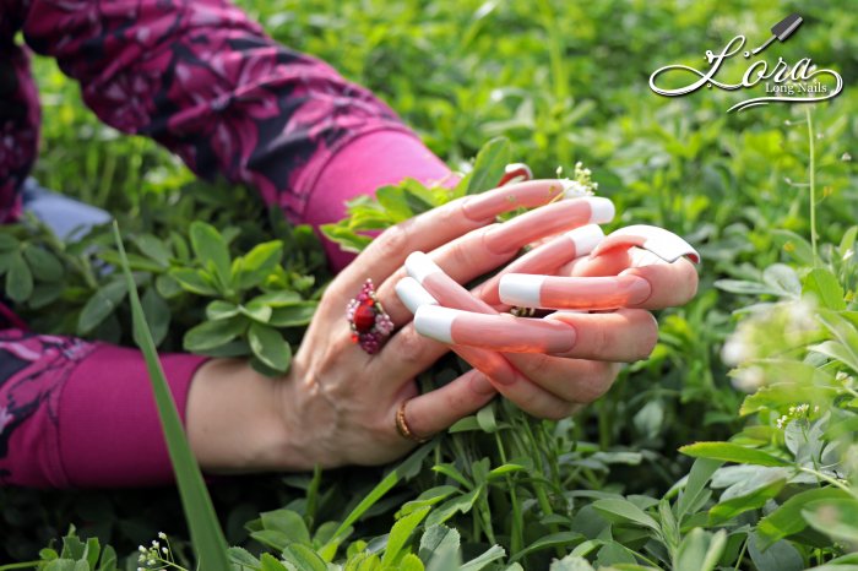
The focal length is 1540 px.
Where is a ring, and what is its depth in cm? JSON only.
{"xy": [368, 320], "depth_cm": 63.8}
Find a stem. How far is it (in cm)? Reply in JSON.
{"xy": [812, 184], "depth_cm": 63.3}
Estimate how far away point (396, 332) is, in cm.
64.4
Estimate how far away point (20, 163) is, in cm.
89.7
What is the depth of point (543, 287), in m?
0.57
